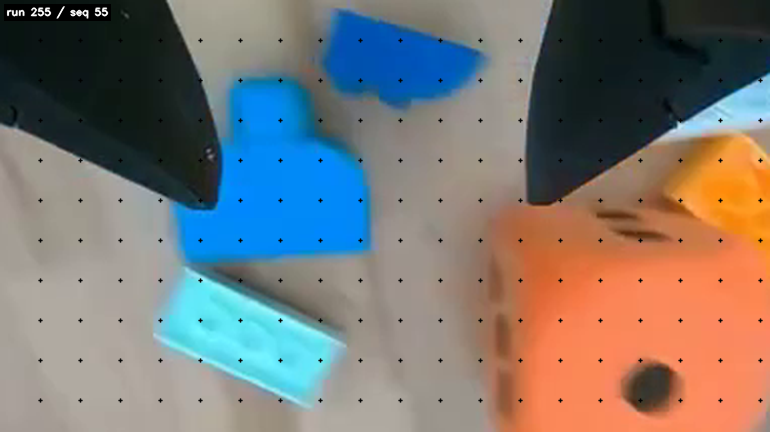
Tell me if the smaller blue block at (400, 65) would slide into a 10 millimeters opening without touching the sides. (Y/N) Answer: N.
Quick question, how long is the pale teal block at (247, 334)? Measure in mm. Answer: 66 millimeters.
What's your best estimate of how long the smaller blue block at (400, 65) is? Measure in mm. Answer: 45 millimeters.
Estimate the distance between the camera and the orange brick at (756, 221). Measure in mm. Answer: 242 millimeters.
